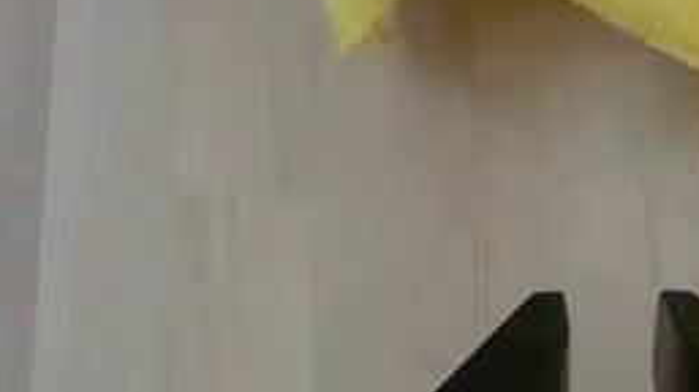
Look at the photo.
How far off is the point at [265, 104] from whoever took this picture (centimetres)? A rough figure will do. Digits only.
26
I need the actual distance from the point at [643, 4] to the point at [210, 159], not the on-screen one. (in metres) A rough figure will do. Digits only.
0.14
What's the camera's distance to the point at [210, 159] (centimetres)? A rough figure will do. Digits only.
27
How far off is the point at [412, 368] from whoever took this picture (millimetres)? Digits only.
230
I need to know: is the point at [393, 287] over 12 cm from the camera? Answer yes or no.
yes
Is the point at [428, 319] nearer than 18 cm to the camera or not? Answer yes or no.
no
